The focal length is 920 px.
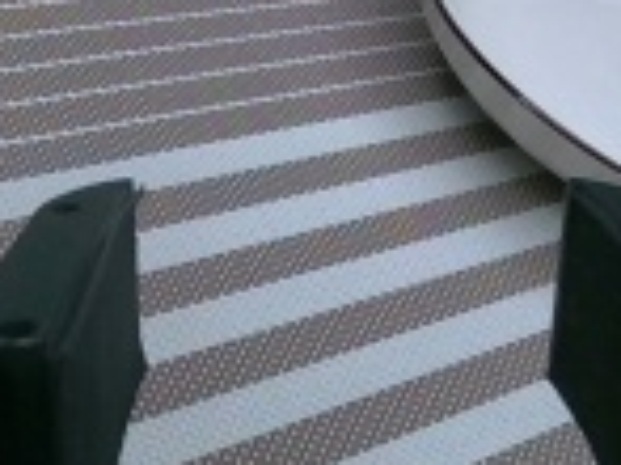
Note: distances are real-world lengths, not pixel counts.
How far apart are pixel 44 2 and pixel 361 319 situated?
0.427 ft

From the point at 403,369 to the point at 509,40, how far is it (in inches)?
5.46

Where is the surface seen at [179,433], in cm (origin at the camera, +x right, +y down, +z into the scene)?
(-2.7, 4.1, 19.0)

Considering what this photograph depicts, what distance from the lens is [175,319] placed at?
20.6 cm

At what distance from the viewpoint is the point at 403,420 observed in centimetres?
20.7

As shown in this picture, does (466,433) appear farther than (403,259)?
No

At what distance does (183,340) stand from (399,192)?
0.08 metres

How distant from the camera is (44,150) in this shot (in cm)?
22.6

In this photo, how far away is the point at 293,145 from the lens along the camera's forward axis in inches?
9.92

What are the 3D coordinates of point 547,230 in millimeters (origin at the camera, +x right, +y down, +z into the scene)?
(66, -1, 259)

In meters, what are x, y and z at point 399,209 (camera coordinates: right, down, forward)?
(0.024, -0.006, 0.248)

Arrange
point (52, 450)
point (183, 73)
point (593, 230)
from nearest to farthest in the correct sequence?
point (52, 450) < point (593, 230) < point (183, 73)

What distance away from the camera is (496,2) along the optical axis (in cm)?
31.4

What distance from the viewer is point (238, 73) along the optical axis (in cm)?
26.4

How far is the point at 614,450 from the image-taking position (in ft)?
0.30

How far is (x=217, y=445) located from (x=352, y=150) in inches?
3.91

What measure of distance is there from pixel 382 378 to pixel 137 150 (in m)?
0.09

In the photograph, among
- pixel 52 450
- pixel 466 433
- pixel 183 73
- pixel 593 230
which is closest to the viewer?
pixel 52 450

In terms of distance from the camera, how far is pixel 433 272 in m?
0.24

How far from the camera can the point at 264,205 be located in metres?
0.23

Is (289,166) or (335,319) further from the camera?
(289,166)

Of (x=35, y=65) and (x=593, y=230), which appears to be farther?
(x=35, y=65)
